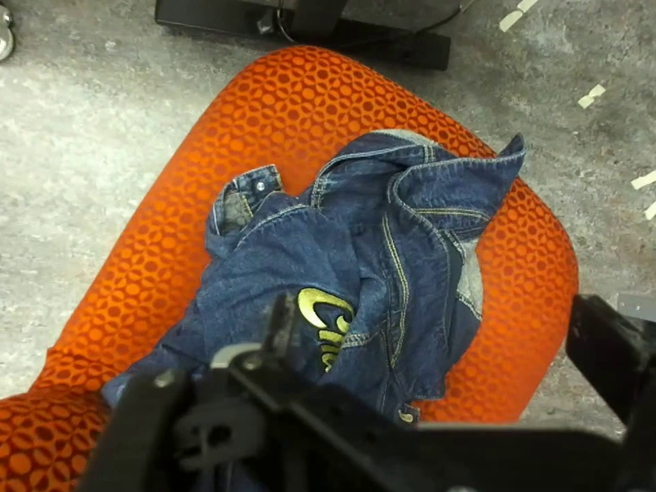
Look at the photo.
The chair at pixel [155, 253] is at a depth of 52.0 cm.
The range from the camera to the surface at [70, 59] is 101.6 cm.
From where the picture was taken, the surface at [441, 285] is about 47.5 cm away.
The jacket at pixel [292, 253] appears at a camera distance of 44.4 cm.
